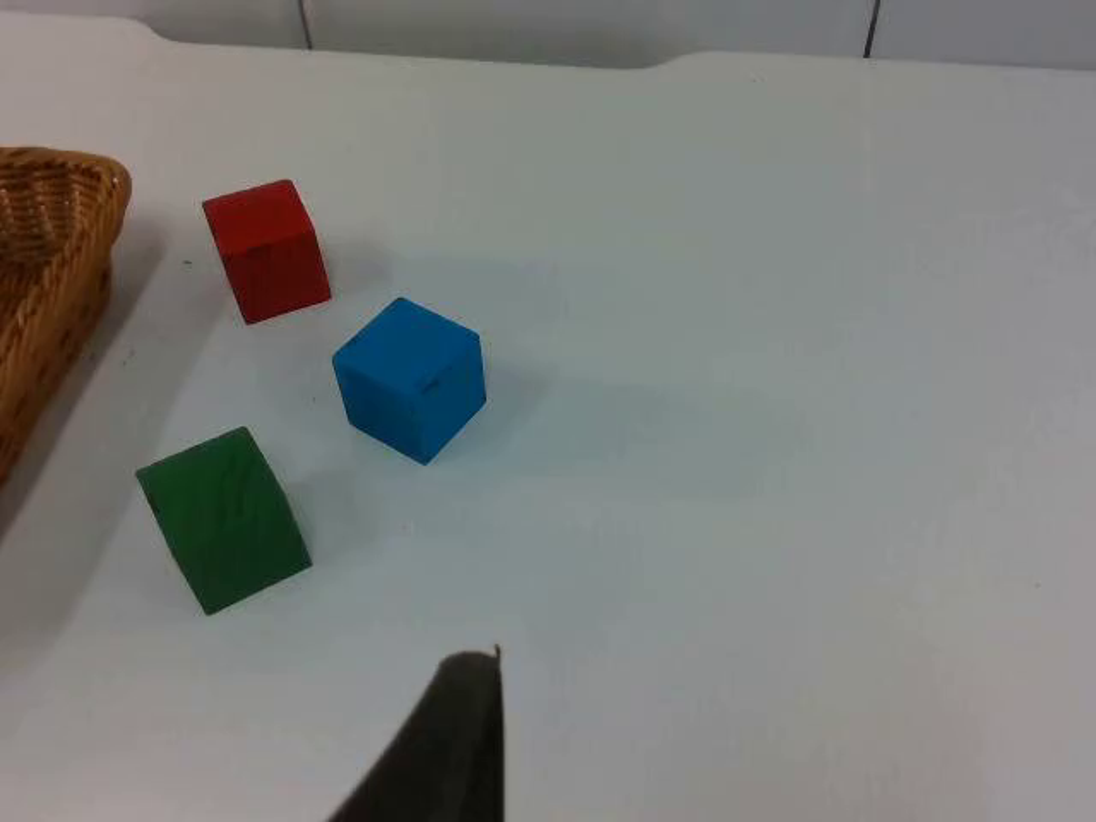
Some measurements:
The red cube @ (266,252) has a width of 4.8 cm.
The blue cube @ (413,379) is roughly 7.4 cm across.
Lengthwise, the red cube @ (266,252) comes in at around 6.8 cm.
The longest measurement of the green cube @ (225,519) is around 6.9 cm.
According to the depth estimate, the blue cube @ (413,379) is 47.1 cm from the camera.
